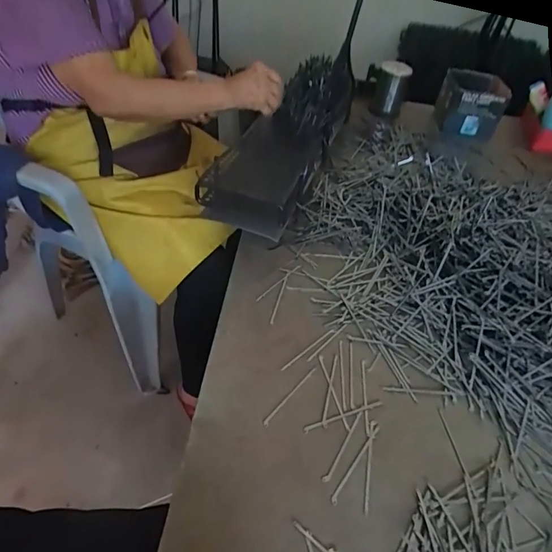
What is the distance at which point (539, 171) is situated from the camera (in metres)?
0.98

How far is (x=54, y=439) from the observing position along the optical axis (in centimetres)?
98.6

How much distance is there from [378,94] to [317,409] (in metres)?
0.79

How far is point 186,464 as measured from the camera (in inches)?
18.63

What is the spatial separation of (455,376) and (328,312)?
19.5 centimetres

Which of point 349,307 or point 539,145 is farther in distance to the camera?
point 539,145

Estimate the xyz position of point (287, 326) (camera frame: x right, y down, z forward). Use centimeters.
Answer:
(1.7, 7.3, 61.9)

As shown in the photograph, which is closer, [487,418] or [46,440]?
[487,418]

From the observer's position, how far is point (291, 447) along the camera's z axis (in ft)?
1.64

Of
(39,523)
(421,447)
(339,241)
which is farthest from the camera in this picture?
(339,241)

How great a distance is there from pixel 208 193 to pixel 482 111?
738mm

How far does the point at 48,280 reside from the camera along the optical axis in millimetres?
1307

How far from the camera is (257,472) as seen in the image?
1.558 feet

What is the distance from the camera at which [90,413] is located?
1058 millimetres

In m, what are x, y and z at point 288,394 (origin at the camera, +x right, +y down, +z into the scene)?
(0.015, 0.151, 0.544)

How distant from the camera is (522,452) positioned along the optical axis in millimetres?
520

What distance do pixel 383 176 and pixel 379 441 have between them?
50.6cm

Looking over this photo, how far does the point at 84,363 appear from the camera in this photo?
3.730 feet

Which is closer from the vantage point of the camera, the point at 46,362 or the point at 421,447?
the point at 421,447

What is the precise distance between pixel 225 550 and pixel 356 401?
226mm

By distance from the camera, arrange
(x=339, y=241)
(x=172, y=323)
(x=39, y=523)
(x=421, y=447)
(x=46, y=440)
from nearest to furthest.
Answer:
(x=39, y=523) < (x=421, y=447) < (x=339, y=241) < (x=172, y=323) < (x=46, y=440)

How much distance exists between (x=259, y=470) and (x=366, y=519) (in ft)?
0.40

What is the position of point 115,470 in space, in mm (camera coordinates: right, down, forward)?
(-353, 430, 943)
